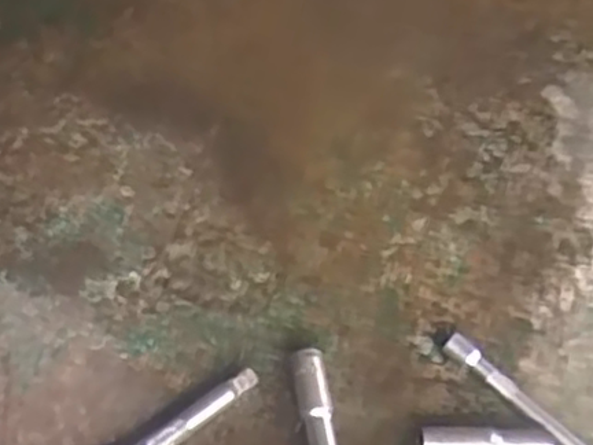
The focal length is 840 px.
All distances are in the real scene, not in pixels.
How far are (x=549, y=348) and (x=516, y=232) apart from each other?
88 mm

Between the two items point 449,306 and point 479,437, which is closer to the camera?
point 479,437

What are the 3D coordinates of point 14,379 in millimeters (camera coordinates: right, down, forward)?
(-181, 101, 528)

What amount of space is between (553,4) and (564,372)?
350 mm

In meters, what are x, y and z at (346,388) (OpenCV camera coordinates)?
(0.032, 0.106, 0.544)

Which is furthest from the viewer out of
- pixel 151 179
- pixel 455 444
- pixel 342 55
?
pixel 342 55

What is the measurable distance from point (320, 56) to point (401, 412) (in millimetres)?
315

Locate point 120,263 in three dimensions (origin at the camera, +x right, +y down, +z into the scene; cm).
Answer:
(-12.3, 2.8, 58.0)

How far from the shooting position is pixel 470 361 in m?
0.55

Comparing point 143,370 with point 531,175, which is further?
point 531,175

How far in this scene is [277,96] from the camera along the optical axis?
68.5 cm

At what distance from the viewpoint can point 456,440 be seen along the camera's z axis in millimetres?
512

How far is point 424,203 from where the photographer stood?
625mm

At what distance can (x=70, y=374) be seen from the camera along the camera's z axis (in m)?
0.53

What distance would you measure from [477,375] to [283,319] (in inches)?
5.12

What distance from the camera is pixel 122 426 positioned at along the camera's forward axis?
517mm

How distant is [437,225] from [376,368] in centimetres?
12.3

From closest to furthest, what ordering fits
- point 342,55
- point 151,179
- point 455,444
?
1. point 455,444
2. point 151,179
3. point 342,55

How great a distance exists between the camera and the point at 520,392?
540 millimetres

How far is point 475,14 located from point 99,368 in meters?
0.44

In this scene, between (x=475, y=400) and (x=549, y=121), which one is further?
(x=549, y=121)

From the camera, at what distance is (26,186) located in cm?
62.4

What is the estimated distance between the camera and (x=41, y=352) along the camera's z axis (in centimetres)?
53.9
